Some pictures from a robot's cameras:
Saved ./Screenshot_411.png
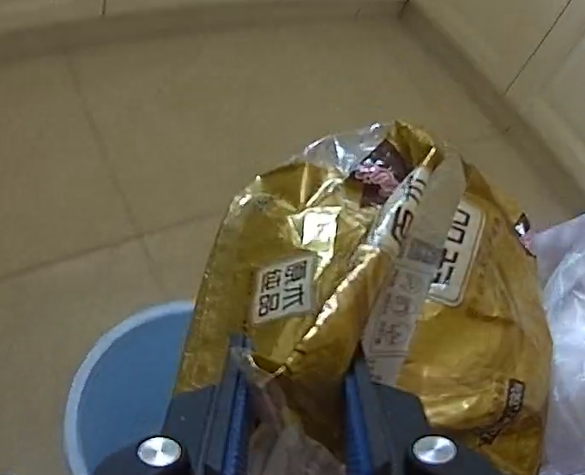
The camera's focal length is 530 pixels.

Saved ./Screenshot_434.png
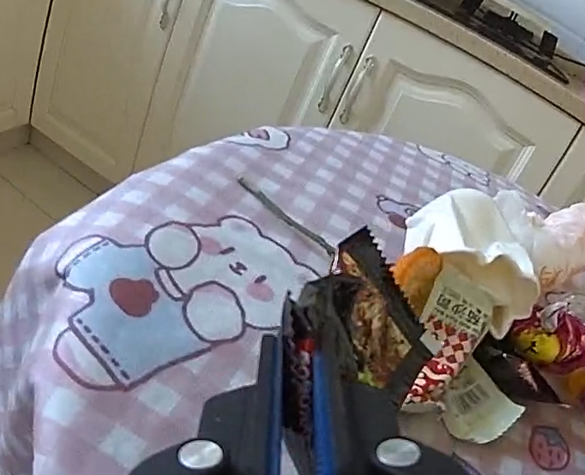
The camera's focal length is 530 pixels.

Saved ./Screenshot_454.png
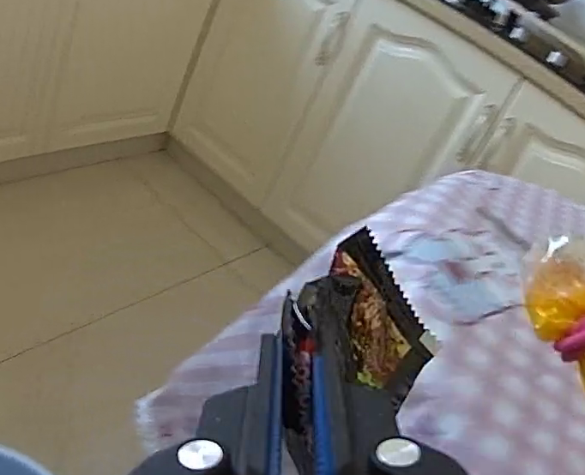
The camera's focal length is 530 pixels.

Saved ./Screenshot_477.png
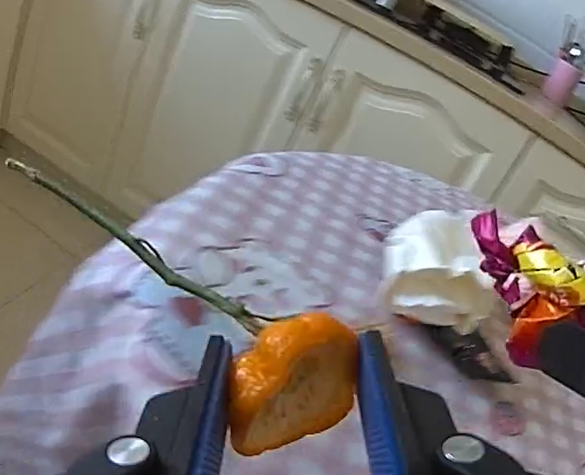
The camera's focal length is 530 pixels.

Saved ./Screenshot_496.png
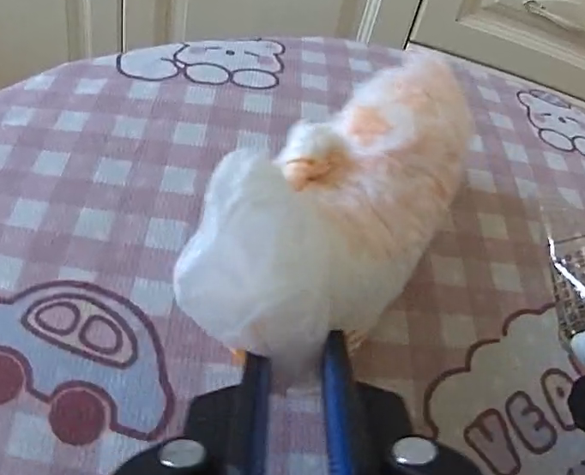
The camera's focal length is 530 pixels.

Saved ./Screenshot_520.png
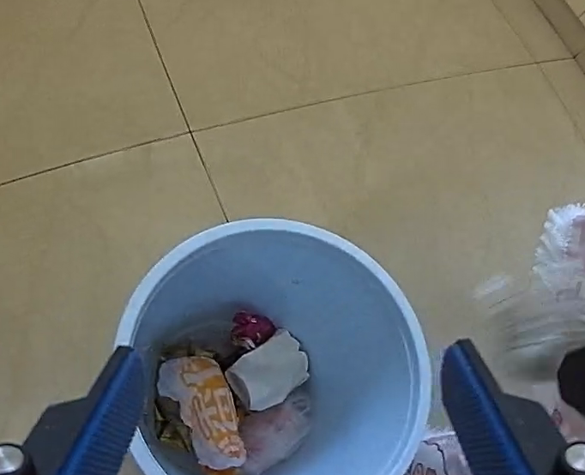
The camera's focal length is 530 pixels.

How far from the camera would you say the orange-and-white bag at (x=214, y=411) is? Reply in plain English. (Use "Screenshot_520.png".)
The distance from the camera to the orange-and-white bag at (x=214, y=411) is 49.6 cm.

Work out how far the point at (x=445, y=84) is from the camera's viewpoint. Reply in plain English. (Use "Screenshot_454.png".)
The estimated depth of the point at (x=445, y=84) from the camera is 104.7 cm.

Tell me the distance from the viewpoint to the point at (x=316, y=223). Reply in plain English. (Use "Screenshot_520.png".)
In camera coordinates, the point at (x=316, y=223) has a depth of 73.1 cm.

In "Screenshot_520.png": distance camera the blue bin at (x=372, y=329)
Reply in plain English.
In camera coordinates, the blue bin at (x=372, y=329) has a depth of 45.9 cm.

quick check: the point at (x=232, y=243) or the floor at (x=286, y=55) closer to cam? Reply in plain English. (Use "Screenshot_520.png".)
The point at (x=232, y=243) and the floor at (x=286, y=55) differ in depth, and the closer of them is the point at (x=232, y=243).

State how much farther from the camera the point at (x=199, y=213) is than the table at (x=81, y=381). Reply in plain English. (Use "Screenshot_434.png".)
Taking the table at (x=81, y=381) as the reference, the point at (x=199, y=213) is farther away by 10.3 cm.

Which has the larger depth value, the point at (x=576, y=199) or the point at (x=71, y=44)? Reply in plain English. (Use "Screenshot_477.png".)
Of the point at (x=576, y=199) and the point at (x=71, y=44), the camera is farther from the point at (x=71, y=44).

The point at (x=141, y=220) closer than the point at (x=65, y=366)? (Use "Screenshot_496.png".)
No.

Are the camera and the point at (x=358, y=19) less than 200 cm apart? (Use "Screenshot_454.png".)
Yes.

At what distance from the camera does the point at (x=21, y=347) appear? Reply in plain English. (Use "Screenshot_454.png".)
The point at (x=21, y=347) lies at roughly 90.1 cm from the camera.

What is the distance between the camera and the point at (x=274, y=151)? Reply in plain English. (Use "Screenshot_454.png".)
Seen from the camera, the point at (x=274, y=151) lies at a depth of 136.2 cm.

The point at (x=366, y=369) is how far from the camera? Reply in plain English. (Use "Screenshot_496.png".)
The camera sees the point at (x=366, y=369) at a depth of 14.9 cm.

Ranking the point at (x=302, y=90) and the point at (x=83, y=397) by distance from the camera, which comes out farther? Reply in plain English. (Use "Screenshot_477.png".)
Comparing how far the point at (x=302, y=90) and the point at (x=83, y=397) are from the camera, the farther is the point at (x=302, y=90).

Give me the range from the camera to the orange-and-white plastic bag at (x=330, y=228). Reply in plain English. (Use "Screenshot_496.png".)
The orange-and-white plastic bag at (x=330, y=228) is at a depth of 11.9 cm.

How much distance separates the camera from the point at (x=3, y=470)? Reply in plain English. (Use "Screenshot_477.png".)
The image puts the point at (x=3, y=470) at a depth of 42.1 cm.

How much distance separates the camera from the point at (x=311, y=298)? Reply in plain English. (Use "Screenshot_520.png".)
The depth at the point at (x=311, y=298) is 50.5 cm.

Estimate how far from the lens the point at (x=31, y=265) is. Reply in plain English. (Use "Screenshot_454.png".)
The point at (x=31, y=265) is at a depth of 106.0 cm.

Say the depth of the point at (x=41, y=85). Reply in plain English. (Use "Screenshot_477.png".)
Along the camera's viewing axis, the point at (x=41, y=85) is 125.2 cm out.

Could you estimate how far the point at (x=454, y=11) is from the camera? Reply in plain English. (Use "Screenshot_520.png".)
The point at (x=454, y=11) is at a depth of 100.8 cm.

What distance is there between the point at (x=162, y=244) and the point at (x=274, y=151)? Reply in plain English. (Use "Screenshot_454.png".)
A string stretched from the point at (x=162, y=244) to the point at (x=274, y=151) would measure 37.6 cm.

